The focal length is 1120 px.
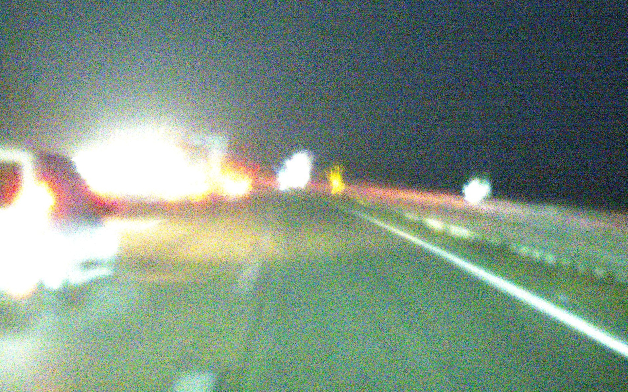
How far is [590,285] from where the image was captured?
524 inches

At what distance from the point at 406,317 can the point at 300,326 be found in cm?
141

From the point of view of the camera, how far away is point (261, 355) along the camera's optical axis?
9.47 metres

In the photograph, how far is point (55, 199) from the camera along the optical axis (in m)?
11.5

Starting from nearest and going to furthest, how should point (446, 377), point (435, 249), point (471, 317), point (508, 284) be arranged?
point (446, 377) < point (471, 317) < point (508, 284) < point (435, 249)

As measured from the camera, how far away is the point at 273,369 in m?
8.84

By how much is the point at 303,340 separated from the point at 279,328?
0.73m

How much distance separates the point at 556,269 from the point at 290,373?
8.36m

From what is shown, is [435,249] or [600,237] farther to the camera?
[435,249]

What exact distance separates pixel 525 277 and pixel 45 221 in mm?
8439

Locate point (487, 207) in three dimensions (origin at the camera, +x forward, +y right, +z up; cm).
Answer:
(2460, 386, -35)

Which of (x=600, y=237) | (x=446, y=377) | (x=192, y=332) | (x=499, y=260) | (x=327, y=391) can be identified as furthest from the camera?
(x=499, y=260)

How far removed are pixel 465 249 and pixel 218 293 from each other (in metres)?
10.5

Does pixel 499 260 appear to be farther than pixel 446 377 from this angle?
Yes

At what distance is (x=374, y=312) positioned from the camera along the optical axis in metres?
12.4

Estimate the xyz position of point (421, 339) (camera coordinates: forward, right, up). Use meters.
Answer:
(10.36, 1.01, -1.36)

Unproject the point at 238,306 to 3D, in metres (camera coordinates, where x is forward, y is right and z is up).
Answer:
(13.09, -0.86, -1.33)

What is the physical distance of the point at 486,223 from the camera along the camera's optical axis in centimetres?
2449

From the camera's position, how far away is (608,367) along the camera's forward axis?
29.9 ft

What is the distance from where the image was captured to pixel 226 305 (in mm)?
12670

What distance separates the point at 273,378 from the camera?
8.34 m

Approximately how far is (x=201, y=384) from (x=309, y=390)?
32.5 inches
